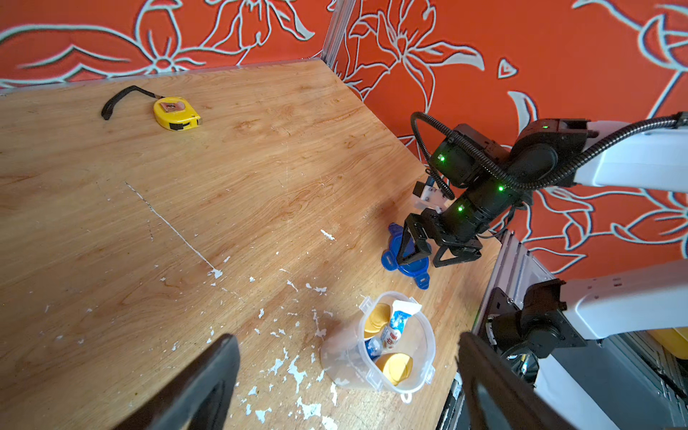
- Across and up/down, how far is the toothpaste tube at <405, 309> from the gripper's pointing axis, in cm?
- It's 5.7 cm right and 10.7 cm down.
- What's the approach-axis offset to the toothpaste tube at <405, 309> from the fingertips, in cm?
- 11.1 cm from the fingertips.
